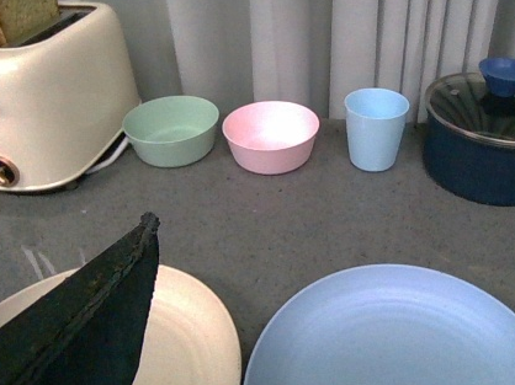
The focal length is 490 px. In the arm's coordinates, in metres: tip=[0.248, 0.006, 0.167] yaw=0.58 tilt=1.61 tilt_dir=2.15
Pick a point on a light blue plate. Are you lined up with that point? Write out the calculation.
Light blue plate: at (409, 349)
Where the gripper would land if lowered vertically: below the picture
Gap right in the picture ≈ 0.057 m
Gap up in the picture ≈ 0.177 m
Picture right, in the arm's axes = (cos(yaw), sin(yaw)) = (cos(0.58), sin(0.58)) = (0.836, 0.548)
Picture up, in the arm's axes = (-sin(yaw), cos(yaw)) = (-0.548, 0.836)
Move = gap right * picture right + gap up * picture up = 0.057 * (0.836, 0.548) + 0.177 * (-0.548, 0.836) = (-0.049, 0.179) m
Goal = tip + move = (0.248, 0.006) + (-0.049, 0.179) = (0.199, 0.185) m
Length of the move = sqrt((-0.049)^2 + 0.179^2) = 0.186 m
Lined up (within 0.02 m)? 0.186 >= 0.02, so no
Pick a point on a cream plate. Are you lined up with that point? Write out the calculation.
Cream plate: at (187, 345)
Where the gripper would land if lowered vertically: below the picture
Gap right in the picture ≈ -0.114 m
Gap up in the picture ≈ 0.176 m
Picture right, in the arm's axes = (cos(yaw), sin(yaw)) = (cos(0.58), sin(0.58)) = (0.836, 0.548)
Picture up, in the arm's axes = (-sin(yaw), cos(yaw)) = (-0.548, 0.836)
Move = gap right * picture right + gap up * picture up = -0.114 * (0.836, 0.548) + 0.176 * (-0.548, 0.836) = (-0.192, 0.085) m
Goal = tip + move = (0.248, 0.006) + (-0.192, 0.085) = (0.056, 0.091) m
Length of the move = sqrt((-0.192)^2 + 0.085^2) = 0.210 m
Lined up (within 0.02 m)? 0.210 >= 0.02, so no
